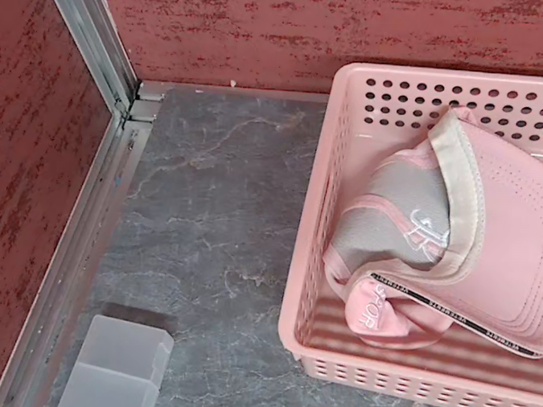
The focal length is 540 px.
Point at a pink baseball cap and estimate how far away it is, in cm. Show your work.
Pixel: (496, 285)
Opposite edges: (408, 348), (532, 158)
Span in pixels = √((532 − 408)² + (348 − 158)²) = 227 px
Physical span ≈ 18.1 cm
Distance from the camera = focal length × physical span / span in pixels = 540 × 18.1 / 227 = 43.1 cm
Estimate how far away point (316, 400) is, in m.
0.43
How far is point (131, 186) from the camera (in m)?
0.56
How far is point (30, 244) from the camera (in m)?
0.55
